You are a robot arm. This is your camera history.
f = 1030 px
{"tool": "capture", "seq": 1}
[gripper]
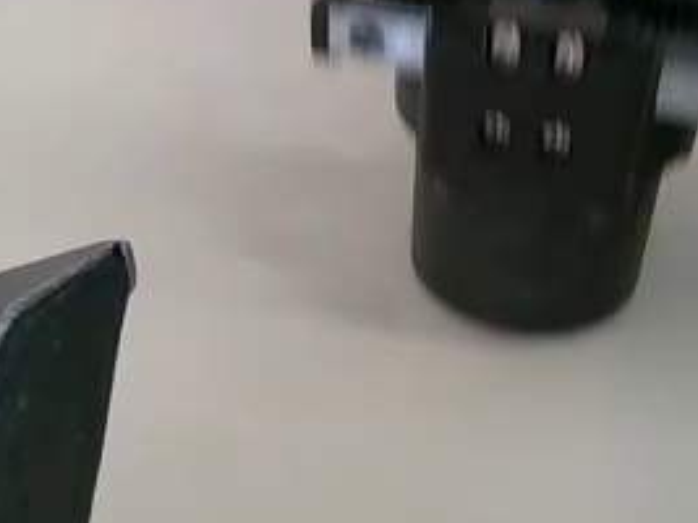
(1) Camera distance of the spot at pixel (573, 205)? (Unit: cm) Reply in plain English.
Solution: Its depth is about 17.2cm.
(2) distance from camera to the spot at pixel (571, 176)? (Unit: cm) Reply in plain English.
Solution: 16.7cm or so.
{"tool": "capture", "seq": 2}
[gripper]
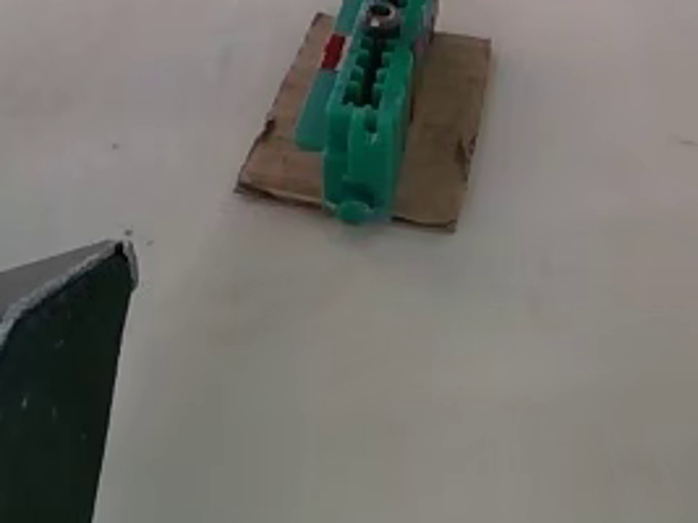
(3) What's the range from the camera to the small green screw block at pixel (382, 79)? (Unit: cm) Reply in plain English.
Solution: The camera is 12.2cm from the small green screw block at pixel (382, 79).
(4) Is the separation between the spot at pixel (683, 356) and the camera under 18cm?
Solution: yes
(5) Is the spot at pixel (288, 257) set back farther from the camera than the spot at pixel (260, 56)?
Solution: no
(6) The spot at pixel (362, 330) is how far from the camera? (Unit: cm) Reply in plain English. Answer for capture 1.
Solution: Maybe 19.5cm.
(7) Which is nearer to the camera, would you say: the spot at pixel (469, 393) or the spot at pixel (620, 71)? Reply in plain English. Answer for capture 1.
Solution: The spot at pixel (620, 71) is closer to the camera.
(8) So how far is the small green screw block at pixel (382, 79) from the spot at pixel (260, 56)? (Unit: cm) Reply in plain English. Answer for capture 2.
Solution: About 3.4cm, straight-line.
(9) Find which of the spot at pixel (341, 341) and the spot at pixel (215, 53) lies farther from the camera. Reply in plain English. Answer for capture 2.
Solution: That's the spot at pixel (215, 53).
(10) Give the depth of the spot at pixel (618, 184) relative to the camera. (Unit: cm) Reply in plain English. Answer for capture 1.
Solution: About 16.9cm from the camera.
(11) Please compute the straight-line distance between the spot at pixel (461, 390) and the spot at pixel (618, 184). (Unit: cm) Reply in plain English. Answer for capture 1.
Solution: I'd say 4.6cm.
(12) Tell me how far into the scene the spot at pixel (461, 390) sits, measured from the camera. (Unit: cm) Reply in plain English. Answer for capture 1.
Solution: Its depth is about 18.4cm.
